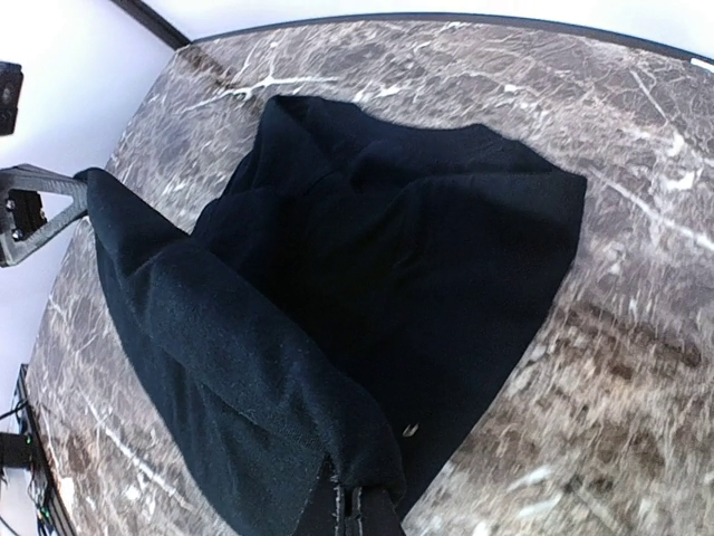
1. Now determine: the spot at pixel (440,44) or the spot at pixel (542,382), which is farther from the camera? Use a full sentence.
Seen from the camera, of the spot at pixel (440,44) and the spot at pixel (542,382) the further one is the spot at pixel (440,44).
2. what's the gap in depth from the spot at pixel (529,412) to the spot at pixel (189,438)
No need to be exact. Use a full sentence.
The camera's distance to the spot at pixel (189,438) is greater than its distance to the spot at pixel (529,412) by 9 centimetres.
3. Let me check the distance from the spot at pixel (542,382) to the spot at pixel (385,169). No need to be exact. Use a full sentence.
As the crow flies, the spot at pixel (542,382) to the spot at pixel (385,169) is 16 centimetres.
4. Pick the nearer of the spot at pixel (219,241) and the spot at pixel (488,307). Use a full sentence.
Between the spot at pixel (219,241) and the spot at pixel (488,307), the one closer to the camera is the spot at pixel (488,307).
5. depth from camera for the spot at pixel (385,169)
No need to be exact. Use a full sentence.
Seen from the camera, the spot at pixel (385,169) lies at a depth of 25 centimetres.
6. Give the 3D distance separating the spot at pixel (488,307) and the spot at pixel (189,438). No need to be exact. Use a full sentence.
Taking depth into account, the spot at pixel (488,307) and the spot at pixel (189,438) are 23 centimetres apart.
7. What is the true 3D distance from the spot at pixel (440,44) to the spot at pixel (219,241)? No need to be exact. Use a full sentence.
The direct distance between the spot at pixel (440,44) and the spot at pixel (219,241) works out to 24 centimetres.
